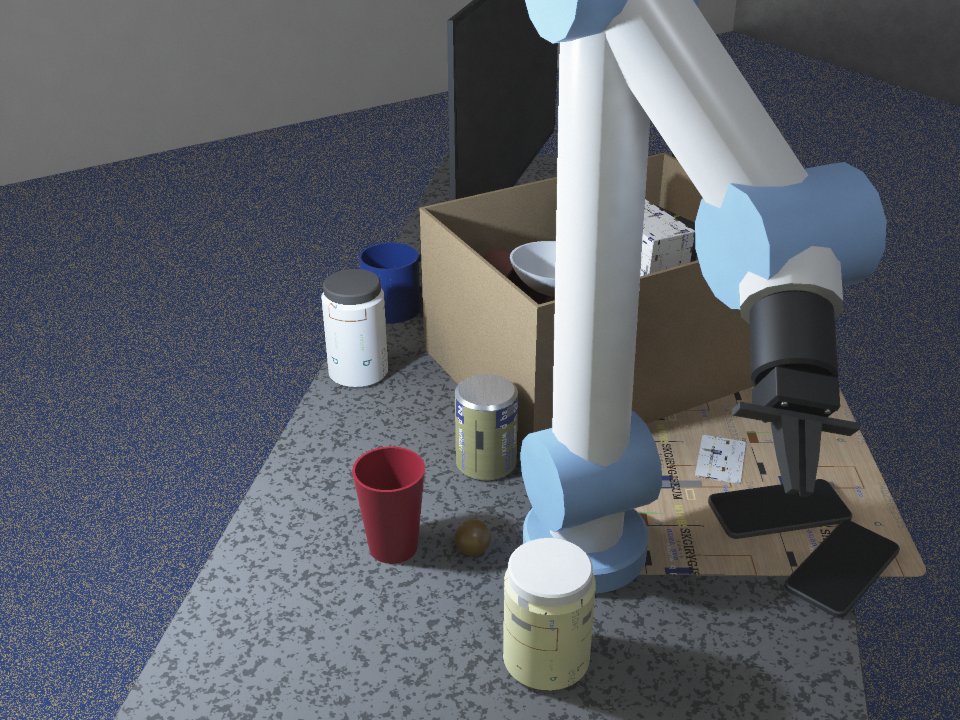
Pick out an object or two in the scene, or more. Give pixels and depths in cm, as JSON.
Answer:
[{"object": "phone", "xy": [777, 510], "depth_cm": 121.9}, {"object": "mug", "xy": [395, 280], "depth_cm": 155.0}]

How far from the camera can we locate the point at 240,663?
1044mm

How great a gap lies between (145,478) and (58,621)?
409 mm

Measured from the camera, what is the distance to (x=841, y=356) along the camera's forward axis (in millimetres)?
2668

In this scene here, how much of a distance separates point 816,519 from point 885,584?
0.91 metres

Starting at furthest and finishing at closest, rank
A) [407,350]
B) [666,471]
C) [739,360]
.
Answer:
[407,350] > [739,360] > [666,471]

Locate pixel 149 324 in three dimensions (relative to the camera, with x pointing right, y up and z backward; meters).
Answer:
(-0.868, 0.093, -2.804)

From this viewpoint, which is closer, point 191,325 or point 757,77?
point 191,325

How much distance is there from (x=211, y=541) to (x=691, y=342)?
3.824 ft

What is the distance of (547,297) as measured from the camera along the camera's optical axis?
55.78 inches

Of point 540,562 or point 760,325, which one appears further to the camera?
point 540,562

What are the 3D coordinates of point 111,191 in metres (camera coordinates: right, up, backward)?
(-1.216, 0.556, -3.523)

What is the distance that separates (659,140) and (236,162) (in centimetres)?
152.0

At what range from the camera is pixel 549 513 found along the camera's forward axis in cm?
109.1

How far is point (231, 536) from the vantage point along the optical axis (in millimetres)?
1197

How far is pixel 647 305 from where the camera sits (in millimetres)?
1270

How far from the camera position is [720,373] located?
139.7 cm

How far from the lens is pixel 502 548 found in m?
1.18
